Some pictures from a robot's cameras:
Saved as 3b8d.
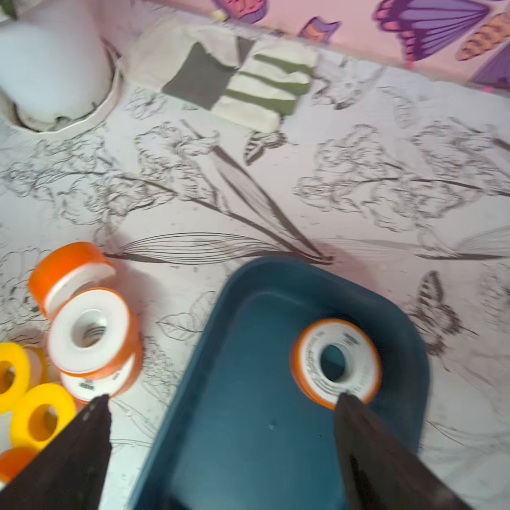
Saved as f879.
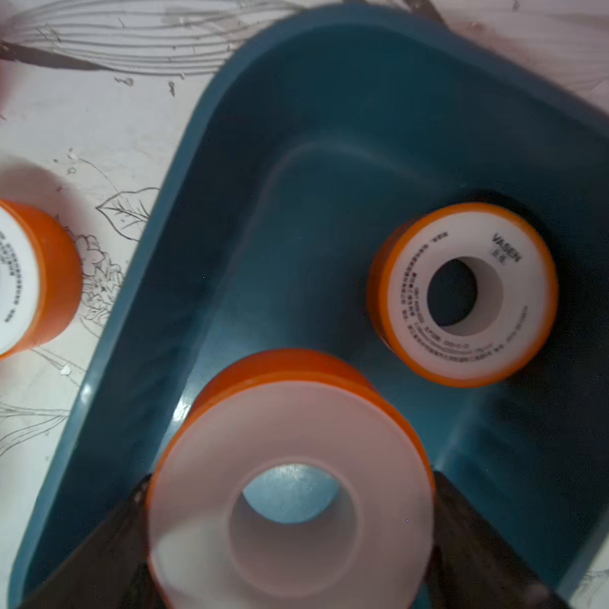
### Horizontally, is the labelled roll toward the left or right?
right

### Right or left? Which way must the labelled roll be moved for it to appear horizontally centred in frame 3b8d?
right

